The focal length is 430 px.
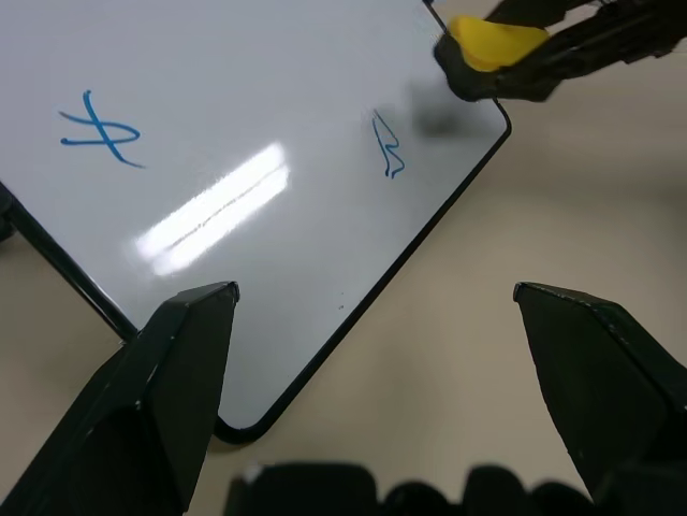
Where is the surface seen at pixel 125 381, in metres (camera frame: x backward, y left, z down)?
(-0.061, 0.032, 0.017)

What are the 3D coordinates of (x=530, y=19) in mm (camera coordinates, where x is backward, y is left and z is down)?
(-201, -89, -116)

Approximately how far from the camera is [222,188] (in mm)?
170

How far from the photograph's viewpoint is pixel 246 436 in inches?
5.81

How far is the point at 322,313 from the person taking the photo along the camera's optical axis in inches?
7.00

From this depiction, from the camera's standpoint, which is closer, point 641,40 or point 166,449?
point 166,449

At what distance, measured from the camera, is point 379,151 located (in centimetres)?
22.4

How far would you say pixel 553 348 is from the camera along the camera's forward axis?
88mm

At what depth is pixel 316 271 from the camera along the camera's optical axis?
0.598 feet

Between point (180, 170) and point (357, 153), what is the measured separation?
89 millimetres

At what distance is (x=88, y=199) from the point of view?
142mm

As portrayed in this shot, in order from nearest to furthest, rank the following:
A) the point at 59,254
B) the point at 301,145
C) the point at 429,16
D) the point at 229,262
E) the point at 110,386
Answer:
the point at 110,386 < the point at 59,254 < the point at 229,262 < the point at 301,145 < the point at 429,16

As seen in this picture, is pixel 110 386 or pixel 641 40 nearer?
pixel 110 386

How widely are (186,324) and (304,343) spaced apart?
0.328 ft

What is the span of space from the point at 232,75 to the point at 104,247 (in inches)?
3.73

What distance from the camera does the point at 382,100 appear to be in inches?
9.28

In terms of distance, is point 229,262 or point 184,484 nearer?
point 184,484

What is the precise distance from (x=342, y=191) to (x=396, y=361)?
0.08 m

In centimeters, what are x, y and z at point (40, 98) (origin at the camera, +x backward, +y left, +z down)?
(-14.2, 10.3, -5.5)

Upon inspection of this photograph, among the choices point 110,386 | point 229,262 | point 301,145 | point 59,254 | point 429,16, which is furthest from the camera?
point 429,16

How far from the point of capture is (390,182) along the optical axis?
22.1 centimetres
